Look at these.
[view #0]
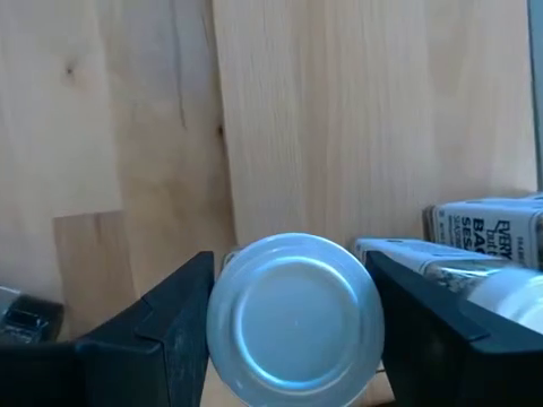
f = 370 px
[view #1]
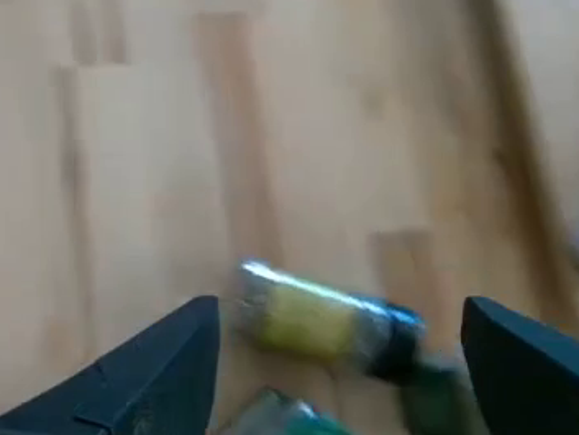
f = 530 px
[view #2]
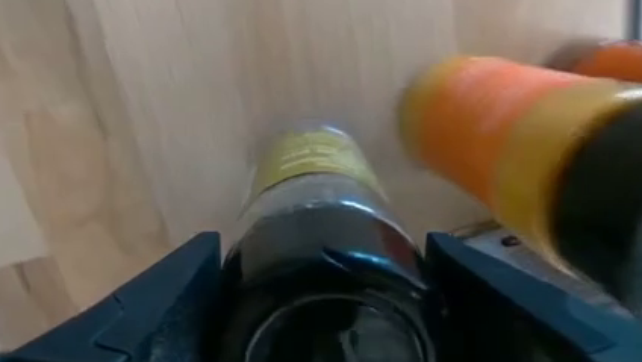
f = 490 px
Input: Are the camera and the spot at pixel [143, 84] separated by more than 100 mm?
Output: yes
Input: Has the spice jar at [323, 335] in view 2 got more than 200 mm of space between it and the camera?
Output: no
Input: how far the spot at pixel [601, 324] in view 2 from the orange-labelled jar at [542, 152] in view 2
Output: 60 mm
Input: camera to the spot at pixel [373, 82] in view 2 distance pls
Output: 186 mm
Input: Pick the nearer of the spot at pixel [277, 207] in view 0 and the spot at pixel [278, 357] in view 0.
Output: the spot at pixel [278, 357] in view 0
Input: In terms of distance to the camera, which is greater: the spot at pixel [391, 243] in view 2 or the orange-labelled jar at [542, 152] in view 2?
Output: the orange-labelled jar at [542, 152] in view 2
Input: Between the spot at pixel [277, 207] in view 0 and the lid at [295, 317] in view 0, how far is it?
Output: 121 mm
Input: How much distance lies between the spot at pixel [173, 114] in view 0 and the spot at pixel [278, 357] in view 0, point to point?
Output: 188 mm
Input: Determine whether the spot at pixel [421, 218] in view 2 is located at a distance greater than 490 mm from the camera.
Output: no
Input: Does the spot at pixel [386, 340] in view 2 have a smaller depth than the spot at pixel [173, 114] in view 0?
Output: yes
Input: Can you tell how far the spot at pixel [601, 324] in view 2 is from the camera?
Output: 69 mm
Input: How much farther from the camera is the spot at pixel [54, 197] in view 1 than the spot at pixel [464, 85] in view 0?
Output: 69 mm
